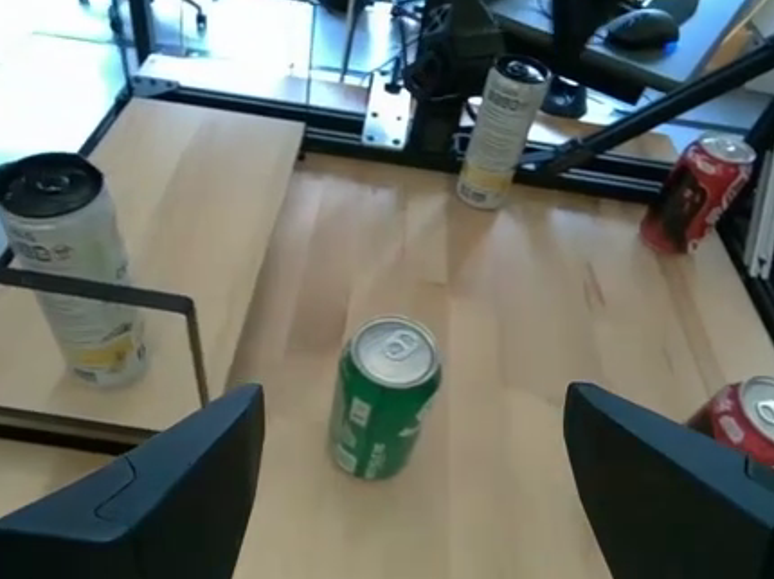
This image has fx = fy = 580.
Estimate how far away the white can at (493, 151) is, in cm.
59.1
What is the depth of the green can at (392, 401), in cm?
35.3
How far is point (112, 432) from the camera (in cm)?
40.2
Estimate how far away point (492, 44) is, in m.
0.591
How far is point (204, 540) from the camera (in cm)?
7.6
